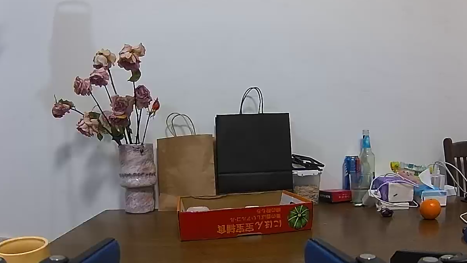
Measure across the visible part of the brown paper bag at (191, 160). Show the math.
Real size ≈ 20.4 cm
Edge pixels: (157, 162), (213, 160)
Size in pixels = √((213 − 157)² + (162 − 160)²) = 56 px
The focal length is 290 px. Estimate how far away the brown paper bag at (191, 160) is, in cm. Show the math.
Depth = focal length × real size ÷ size in pixels = 290 × 20.4 ÷ 56 = 105.6 cm
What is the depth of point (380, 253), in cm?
47.0
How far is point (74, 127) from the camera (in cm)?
106.1
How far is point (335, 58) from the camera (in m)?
1.03
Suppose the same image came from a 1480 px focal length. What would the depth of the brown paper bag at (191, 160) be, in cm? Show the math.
Depth = focal length × real size ÷ size in pixels = 1480 × 20.4 ÷ 56 = 539.1 cm
